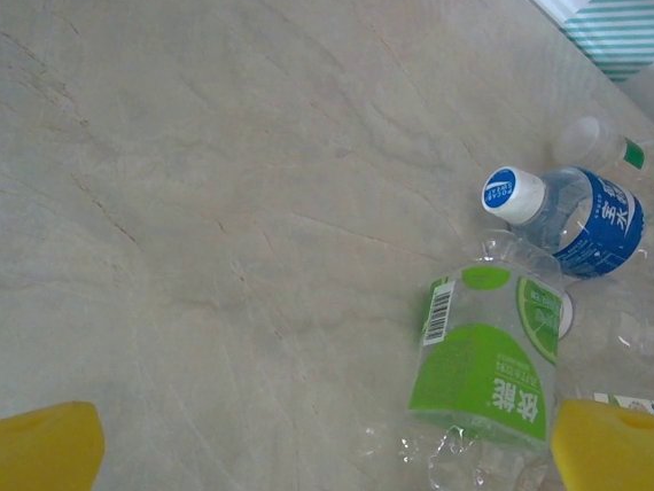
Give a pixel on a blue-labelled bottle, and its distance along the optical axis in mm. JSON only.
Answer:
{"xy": [576, 213], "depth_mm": 262}

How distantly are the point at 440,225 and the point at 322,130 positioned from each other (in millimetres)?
93

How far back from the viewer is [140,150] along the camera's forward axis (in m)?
0.21

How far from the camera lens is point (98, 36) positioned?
22.0 centimetres

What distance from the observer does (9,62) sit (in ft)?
0.65

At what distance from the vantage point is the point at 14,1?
0.21 meters

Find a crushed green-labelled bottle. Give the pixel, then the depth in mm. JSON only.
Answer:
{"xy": [484, 380], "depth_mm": 195}

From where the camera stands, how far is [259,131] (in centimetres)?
24.5

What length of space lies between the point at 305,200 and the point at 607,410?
18.3cm

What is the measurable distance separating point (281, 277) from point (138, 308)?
0.07m

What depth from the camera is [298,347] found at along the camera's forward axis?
0.715ft

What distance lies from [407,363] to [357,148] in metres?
0.13

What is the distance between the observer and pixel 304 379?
8.43 inches

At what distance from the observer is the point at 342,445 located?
0.21 meters

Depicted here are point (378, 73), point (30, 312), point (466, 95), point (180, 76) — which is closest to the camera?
point (30, 312)

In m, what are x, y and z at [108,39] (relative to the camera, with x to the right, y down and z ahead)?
(-0.108, -0.102, 0.222)

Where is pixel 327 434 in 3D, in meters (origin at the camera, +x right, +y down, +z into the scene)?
(0.000, 0.089, 0.211)

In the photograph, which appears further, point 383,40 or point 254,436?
point 383,40

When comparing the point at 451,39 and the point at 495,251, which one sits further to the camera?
the point at 451,39
